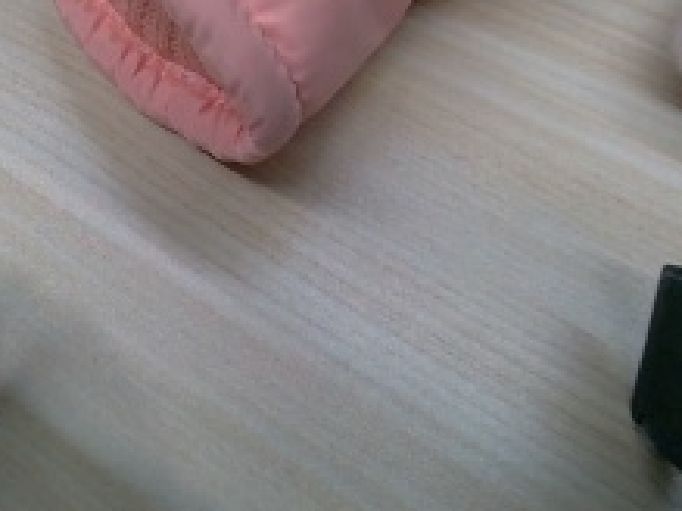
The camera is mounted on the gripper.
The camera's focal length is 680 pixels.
Give the depth of the spot at pixel (141, 431) relative to the camera. A rough figure will do. Reply in plain English.
Looks like 92 millimetres.
Now determine: the spot at pixel (453, 35) or the spot at pixel (151, 191), which is farther from the camera? Reply in plain English.
The more distant is the spot at pixel (453, 35).
What's the z-distance of the spot at pixel (17, 219) from the camera? A rough figure will do. Reply in plain English.
Approximately 102 millimetres.
Please report the distance between the lens and the spot at pixel (393, 232). A rough figure will do. Reply in plain English.
About 110 millimetres.
How far from the camera would you say the spot at pixel (70, 60) is? A rough figure will do. Reply in plain English.
Looks like 116 millimetres.
the depth at the spot at pixel (633, 509)? A rough figure will do. Reply in plain English.
I'd estimate 98 millimetres.
